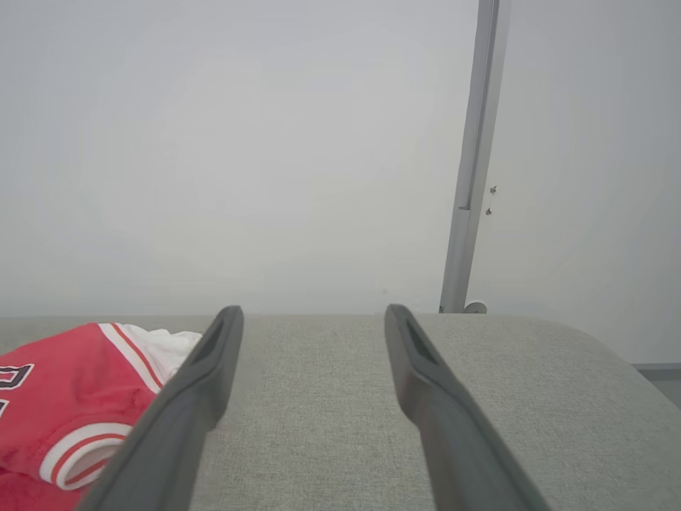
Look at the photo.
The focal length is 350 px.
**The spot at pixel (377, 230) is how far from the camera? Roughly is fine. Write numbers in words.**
sixty-one centimetres

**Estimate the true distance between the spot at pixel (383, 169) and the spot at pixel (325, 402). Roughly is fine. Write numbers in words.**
thirty-eight centimetres

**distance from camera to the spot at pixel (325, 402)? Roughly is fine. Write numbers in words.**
thirty-two centimetres

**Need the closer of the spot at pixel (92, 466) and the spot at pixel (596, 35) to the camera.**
the spot at pixel (92, 466)

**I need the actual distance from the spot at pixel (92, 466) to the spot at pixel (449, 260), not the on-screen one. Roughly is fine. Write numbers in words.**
fifty-nine centimetres

